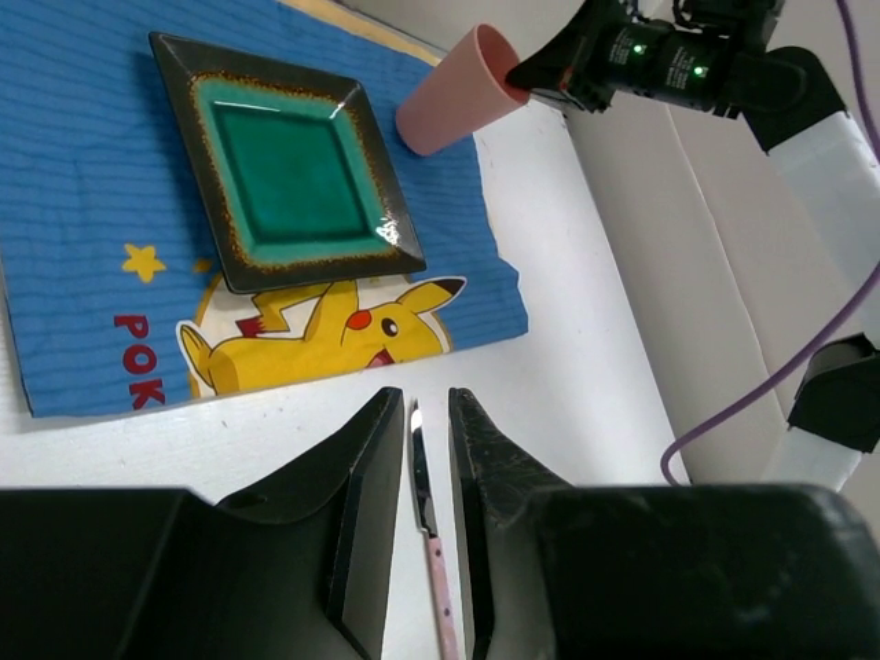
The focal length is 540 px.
<question>Confirm or deny: the cup is wider than 20 centimetres. Reply YES or NO.</question>
<answer>NO</answer>
<question>Next, the distance between the plate at [289, 167] and the knife at [424, 495]. In centimetres, please.</question>
<answer>Roughly 30.5 centimetres</answer>
<question>Looking at this photo, what's the depth of the knife? In centimetres, please.</question>
<answer>Roughly 46.1 centimetres</answer>
<question>what length is the cup
In centimetres, please.</question>
<answer>Roughly 14.2 centimetres</answer>
